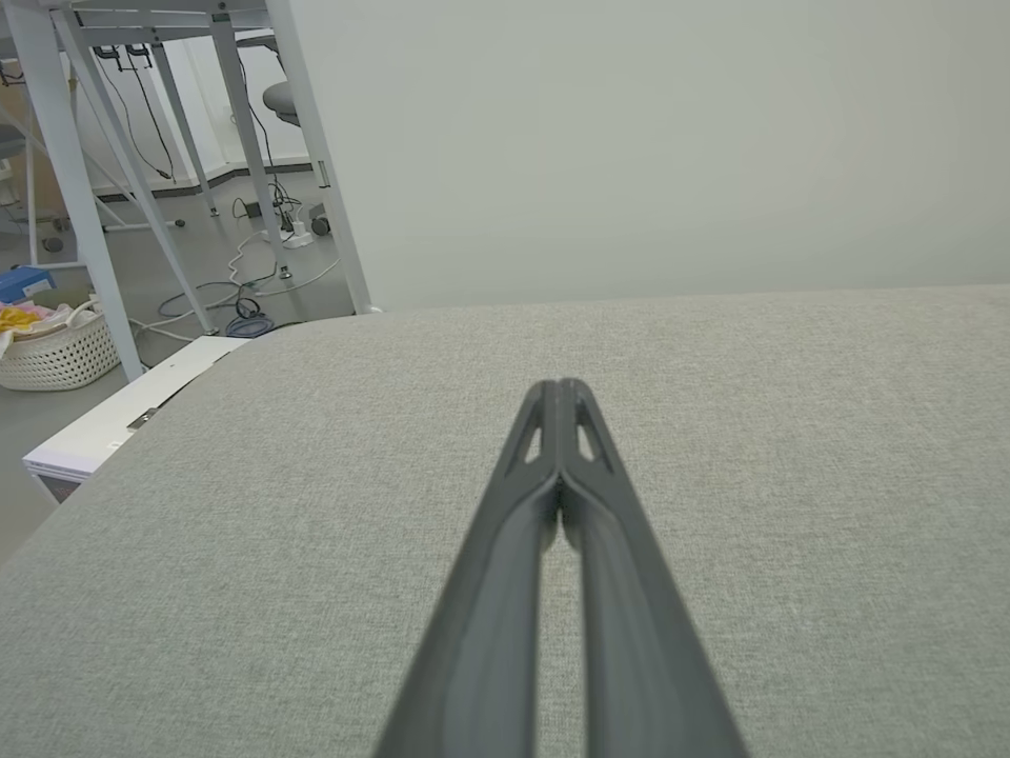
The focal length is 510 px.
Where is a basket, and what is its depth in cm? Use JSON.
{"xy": [58, 359], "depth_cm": 108.8}
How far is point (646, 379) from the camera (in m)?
0.350
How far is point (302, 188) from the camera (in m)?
2.338
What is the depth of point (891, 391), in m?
0.315
